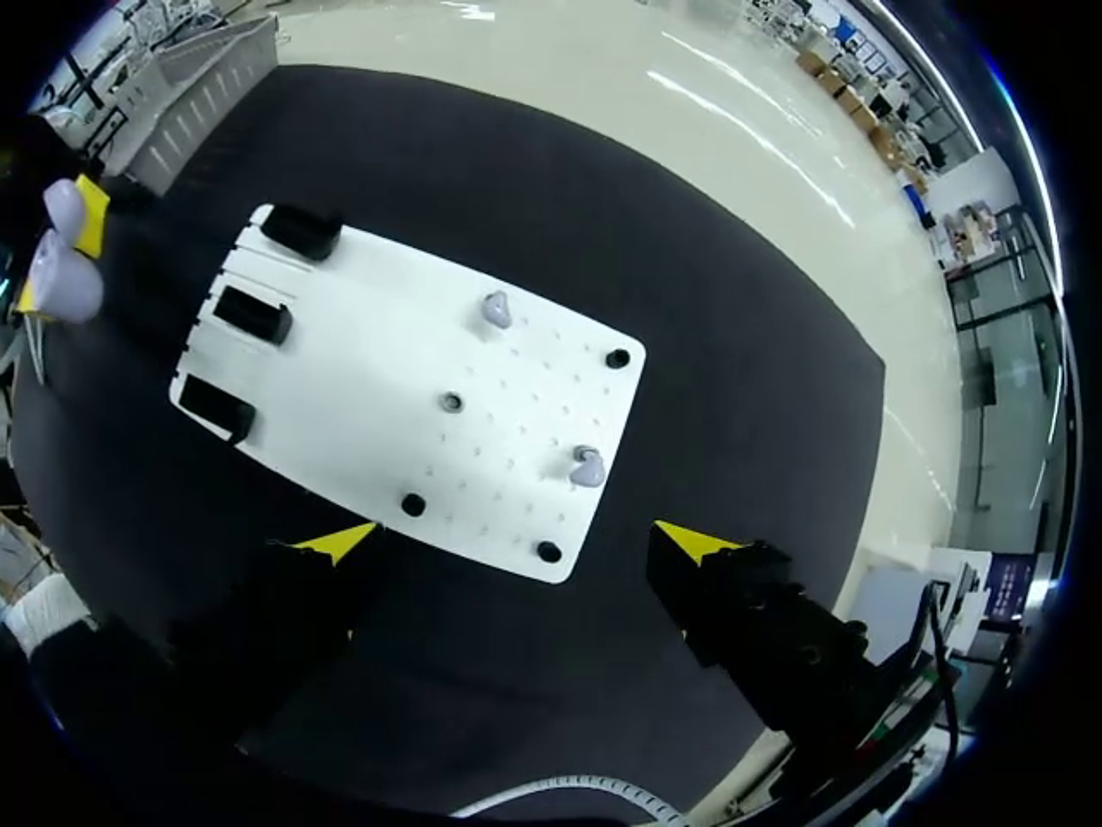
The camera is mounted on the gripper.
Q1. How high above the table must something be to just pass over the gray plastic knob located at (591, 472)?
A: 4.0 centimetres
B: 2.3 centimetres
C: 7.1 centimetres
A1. A: 4.0 centimetres

